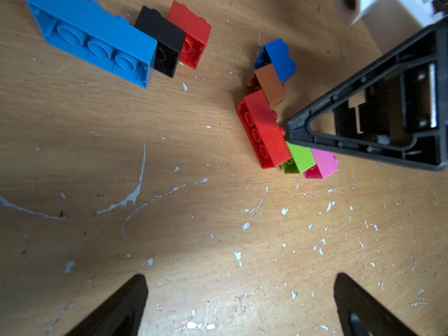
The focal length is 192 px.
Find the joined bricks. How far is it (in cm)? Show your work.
Position in the image: (263, 133)
Opposite edges: (248, 95), (280, 165)
Span in pixels = √((280 − 248)² + (165 − 95)²) = 77 px
True span ≈ 6.7 cm
Distance = focal length × true span ÷ span in pixels = 192 × 6.7 ÷ 77 = 16.7 cm
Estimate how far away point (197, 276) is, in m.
0.156
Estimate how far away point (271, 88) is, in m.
0.180
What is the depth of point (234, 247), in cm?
17.4
